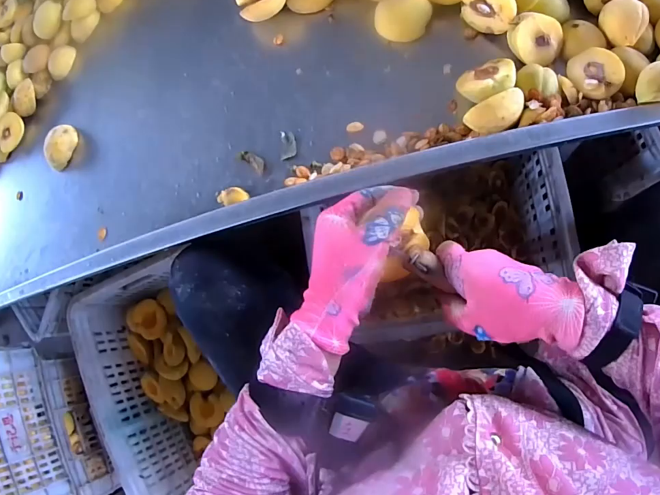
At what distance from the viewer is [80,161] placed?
595 mm

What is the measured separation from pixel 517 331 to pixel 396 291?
44.3 cm

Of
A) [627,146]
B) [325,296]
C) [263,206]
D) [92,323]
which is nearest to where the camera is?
[325,296]

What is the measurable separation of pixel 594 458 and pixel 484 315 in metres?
0.135

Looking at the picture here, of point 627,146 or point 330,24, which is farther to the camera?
point 627,146

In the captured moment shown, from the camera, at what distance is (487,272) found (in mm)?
289

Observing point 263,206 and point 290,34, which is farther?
point 290,34

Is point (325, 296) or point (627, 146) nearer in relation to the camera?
point (325, 296)

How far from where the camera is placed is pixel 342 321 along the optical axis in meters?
0.311

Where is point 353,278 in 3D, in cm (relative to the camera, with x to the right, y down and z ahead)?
(1.7, 2.2, 30.4)

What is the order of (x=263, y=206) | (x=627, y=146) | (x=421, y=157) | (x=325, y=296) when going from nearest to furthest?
(x=325, y=296)
(x=421, y=157)
(x=263, y=206)
(x=627, y=146)

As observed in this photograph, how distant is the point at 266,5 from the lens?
1.528 feet

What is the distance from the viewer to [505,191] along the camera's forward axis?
72.5 centimetres

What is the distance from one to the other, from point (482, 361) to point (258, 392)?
504 millimetres

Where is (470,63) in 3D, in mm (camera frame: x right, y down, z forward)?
(154, -211, 426)

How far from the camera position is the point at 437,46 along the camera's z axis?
44.2cm

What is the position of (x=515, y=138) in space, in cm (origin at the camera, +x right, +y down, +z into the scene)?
(17.0, -10.2, 35.2)

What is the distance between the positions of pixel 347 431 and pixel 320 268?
0.131 meters

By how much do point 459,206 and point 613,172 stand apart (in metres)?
0.329

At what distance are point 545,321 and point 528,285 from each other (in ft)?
0.095

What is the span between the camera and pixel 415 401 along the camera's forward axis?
0.369 meters

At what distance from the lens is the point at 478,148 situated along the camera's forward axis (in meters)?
0.364

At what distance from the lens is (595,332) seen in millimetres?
240
